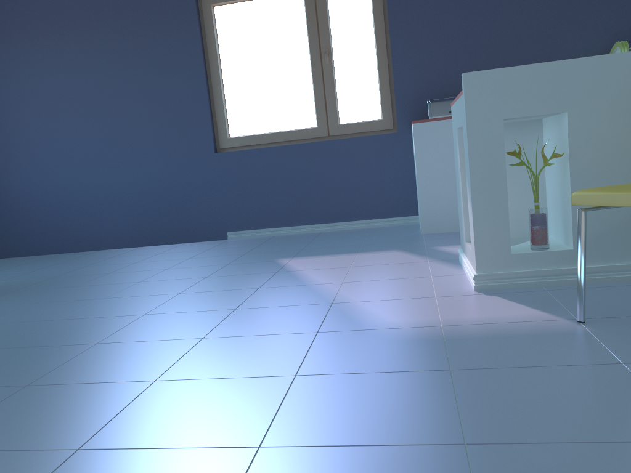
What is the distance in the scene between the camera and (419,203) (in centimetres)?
363

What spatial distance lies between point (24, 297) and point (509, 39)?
11.7ft

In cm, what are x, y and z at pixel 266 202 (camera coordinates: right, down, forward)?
(-40, -28, 441)

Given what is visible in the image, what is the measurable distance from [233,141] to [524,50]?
230 cm

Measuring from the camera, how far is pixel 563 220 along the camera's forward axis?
2082 millimetres

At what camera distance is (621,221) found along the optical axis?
76.6 inches

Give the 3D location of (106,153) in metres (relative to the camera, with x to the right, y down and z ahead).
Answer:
(-1.75, -0.70, 4.58)

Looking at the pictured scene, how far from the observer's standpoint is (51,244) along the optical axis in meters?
4.79

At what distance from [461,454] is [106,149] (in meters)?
4.28

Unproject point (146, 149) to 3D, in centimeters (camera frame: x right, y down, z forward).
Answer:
(-140, -72, 452)

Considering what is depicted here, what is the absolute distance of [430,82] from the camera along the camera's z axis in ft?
13.4

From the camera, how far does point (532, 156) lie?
2.30m

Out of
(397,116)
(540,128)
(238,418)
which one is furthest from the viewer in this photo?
(397,116)

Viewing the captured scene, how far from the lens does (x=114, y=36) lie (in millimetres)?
4424

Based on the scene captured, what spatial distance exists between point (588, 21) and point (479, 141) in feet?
8.42

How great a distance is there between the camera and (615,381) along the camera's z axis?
3.86 feet

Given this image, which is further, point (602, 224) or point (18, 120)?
point (18, 120)

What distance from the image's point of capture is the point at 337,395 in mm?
1259

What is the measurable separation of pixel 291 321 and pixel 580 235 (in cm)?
96

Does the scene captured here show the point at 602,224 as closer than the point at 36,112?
Yes

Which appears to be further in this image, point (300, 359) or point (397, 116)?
point (397, 116)

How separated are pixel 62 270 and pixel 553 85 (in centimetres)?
324

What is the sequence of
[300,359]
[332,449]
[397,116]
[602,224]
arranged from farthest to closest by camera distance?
1. [397,116]
2. [602,224]
3. [300,359]
4. [332,449]
